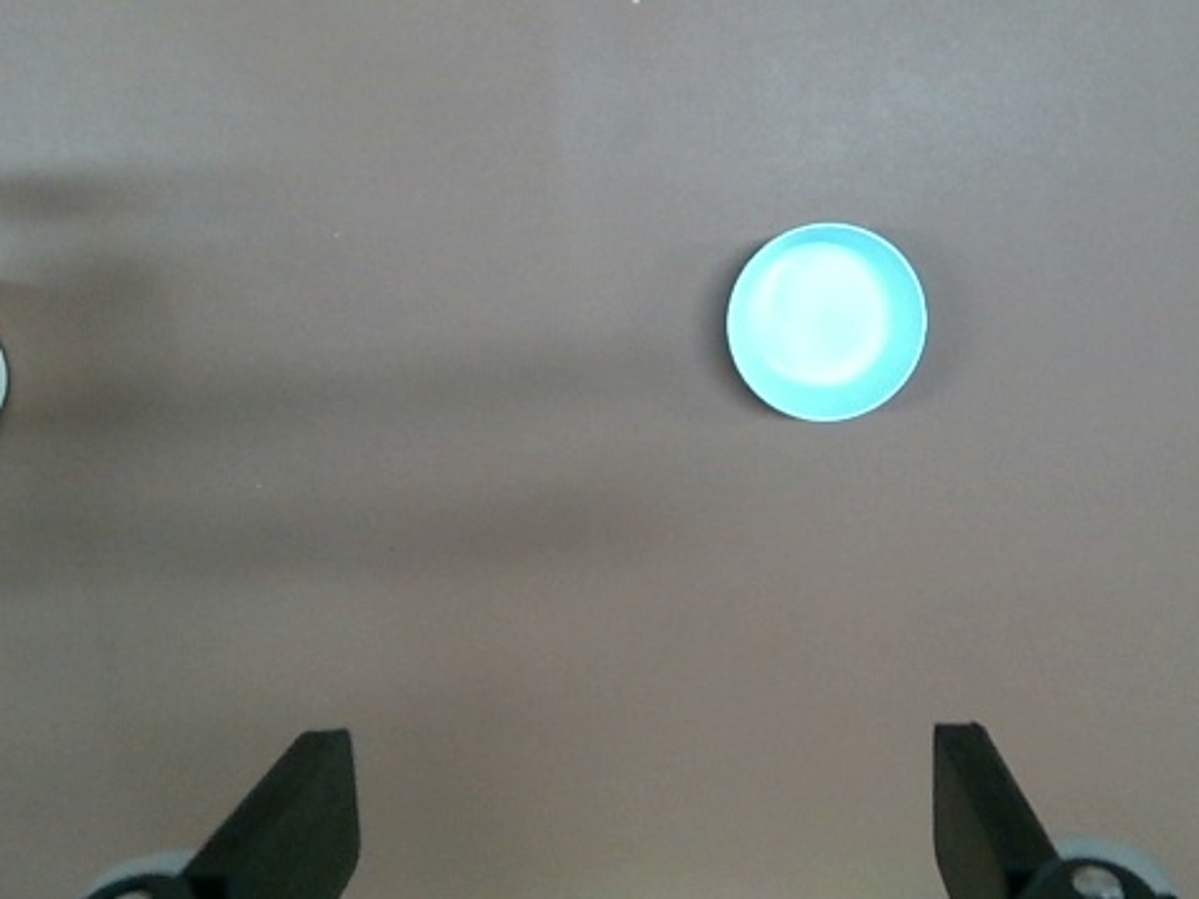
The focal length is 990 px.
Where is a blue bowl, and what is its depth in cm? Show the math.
Position in the image: (824, 311)
Endpoints: (727, 322), (925, 322)
Span in pixels = 925 - 727 = 198 px
Real span ≈ 12.1 cm
Distance from the camera = focal length · real span / span in pixels = 990 · 12.1 / 198 = 60.5 cm
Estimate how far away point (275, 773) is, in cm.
13.6
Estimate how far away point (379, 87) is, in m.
0.608
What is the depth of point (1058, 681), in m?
0.681
